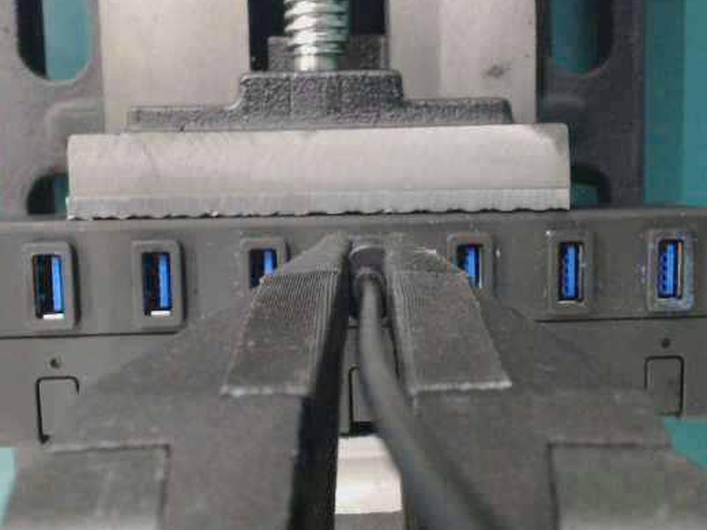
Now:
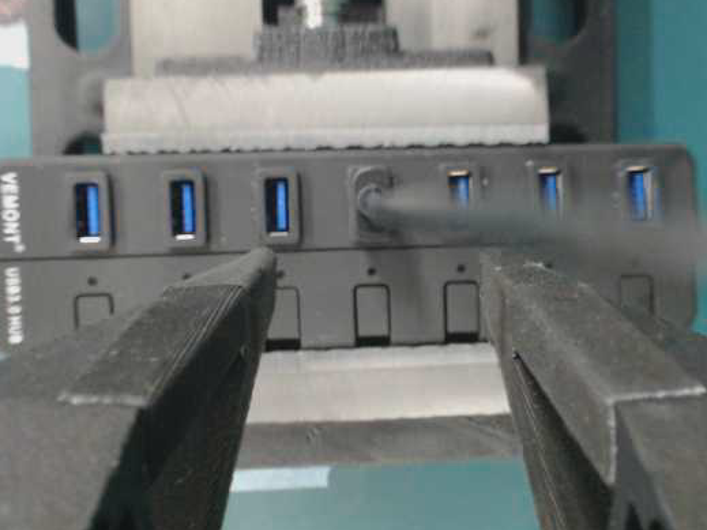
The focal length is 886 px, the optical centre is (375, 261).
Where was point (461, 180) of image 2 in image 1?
[470, 251]
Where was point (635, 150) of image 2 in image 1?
[667, 217]
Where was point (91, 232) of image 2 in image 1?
[54, 308]
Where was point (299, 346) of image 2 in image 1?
hidden
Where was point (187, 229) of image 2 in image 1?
[162, 305]
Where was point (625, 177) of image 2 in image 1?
[656, 249]
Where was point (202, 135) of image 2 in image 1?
[178, 198]
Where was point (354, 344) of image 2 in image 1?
[349, 430]
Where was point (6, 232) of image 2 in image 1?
out of view
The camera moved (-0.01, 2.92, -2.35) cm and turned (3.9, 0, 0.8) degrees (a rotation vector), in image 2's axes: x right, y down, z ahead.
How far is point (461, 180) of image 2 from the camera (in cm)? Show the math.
Same point in image 1: (470, 251)
Lens distortion: small
Corrected for the turn = (470, 251) rotated by (-3.9, 0, -0.8) degrees = (470, 310)
Shift in y = 310 - 180 = 130 px
Pixels from centre = 310 - 261 = 49 px
Depth = (focal length * move down - pixels from centre * move ahead) / shift = (886 * 2.92 - 49 * (-2.35)) / 130 = (2587.12 - (-115.15)) / 130 = 2702.27 / 130 = 20.8 cm
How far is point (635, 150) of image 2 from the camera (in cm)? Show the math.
Same point in image 1: (667, 217)
Lens distortion: small
Corrected for the turn = (667, 217) rotated by (-3.9, 0, -0.8) degrees = (666, 273)
Shift in y = 273 - 150 = 123 px
Pixels from centre = 273 - 261 = 12 px
Depth = (focal length * move down - pixels from centre * move ahead) / shift = (886 * 2.92 - 12 * (-2.35)) / 123 = (2587.12 - (-28.2)) / 123 = 2615.32 / 123 = 21.3 cm
